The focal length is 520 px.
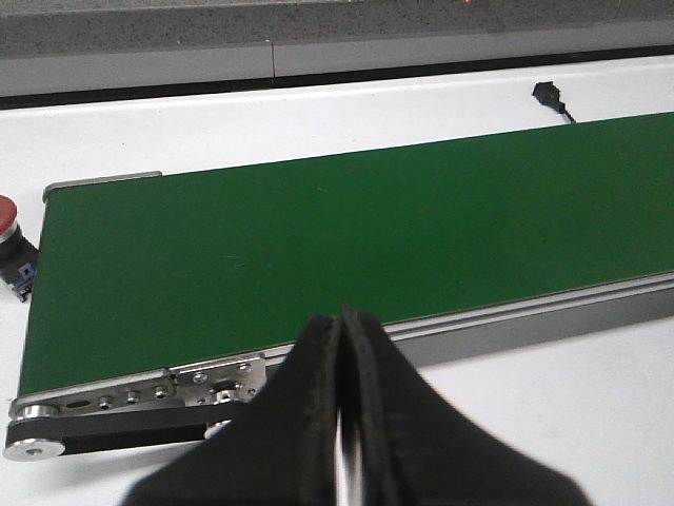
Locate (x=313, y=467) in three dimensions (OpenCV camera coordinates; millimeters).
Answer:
(-3, 29, 63)

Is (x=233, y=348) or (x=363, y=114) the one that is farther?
(x=363, y=114)

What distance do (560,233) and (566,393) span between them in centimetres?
10.9

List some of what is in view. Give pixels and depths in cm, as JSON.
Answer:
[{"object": "flat green conveyor belt", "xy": [348, 242], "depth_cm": 34.2}]

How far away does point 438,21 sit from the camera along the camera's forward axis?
1.728 ft

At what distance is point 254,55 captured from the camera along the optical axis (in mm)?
521

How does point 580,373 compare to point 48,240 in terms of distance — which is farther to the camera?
point 580,373

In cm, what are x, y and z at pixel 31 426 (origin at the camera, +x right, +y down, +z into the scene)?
(-15.1, 9.7, 25.6)

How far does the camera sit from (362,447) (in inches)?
3.20

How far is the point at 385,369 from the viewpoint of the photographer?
0.297 ft

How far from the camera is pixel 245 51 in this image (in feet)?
1.691

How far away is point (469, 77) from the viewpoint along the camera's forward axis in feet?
1.919

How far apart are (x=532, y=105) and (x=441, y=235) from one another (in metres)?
0.285

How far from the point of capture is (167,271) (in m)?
0.323

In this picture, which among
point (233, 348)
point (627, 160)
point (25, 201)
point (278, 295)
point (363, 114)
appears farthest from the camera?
point (363, 114)

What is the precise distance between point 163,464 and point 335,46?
0.408 metres

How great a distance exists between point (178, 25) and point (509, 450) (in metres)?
0.492

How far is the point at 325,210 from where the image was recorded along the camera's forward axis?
35.9cm
